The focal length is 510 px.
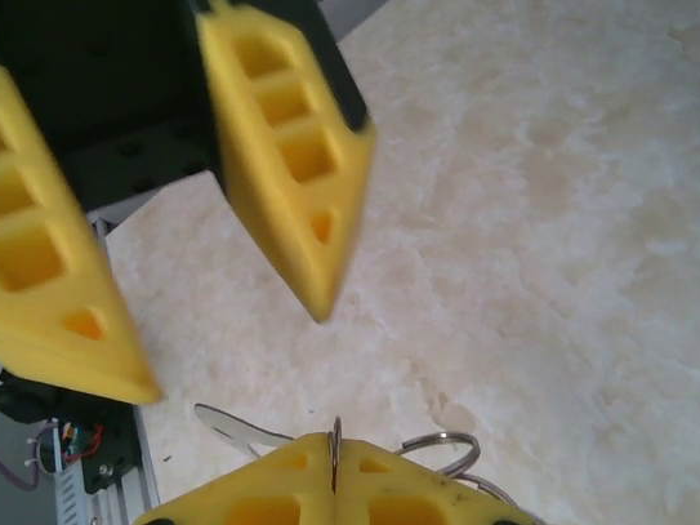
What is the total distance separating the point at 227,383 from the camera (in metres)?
0.50

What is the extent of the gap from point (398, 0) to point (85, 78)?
66.5 cm

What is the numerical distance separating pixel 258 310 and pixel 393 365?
171 millimetres

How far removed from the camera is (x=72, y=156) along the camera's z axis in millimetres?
130

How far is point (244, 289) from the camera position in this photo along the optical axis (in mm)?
558

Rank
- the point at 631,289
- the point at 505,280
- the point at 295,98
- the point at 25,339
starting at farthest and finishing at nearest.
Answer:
the point at 505,280, the point at 631,289, the point at 295,98, the point at 25,339

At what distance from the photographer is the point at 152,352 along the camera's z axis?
22.63 inches

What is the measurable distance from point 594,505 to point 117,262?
62.4cm

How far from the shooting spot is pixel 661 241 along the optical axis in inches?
15.21

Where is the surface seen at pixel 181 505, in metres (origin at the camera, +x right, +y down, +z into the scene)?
(-0.023, 0.033, 0.066)

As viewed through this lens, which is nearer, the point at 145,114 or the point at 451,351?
the point at 145,114

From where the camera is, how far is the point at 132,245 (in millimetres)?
697

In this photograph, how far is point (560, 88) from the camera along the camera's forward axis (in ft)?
1.64

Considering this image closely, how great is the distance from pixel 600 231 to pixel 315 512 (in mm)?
407

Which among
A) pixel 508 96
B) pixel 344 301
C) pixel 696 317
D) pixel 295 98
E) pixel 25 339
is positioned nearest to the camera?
pixel 25 339

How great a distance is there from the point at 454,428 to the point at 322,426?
11.5 centimetres

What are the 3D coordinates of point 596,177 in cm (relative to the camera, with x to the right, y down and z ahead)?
(20.9, -7.2, 43.6)

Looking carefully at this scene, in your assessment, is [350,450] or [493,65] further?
[493,65]

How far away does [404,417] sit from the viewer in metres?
0.41

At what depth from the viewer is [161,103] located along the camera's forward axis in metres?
0.14

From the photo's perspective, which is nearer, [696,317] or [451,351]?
[696,317]

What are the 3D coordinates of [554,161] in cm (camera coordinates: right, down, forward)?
(18.4, -9.0, 46.1)

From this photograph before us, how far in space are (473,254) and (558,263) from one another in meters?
0.07
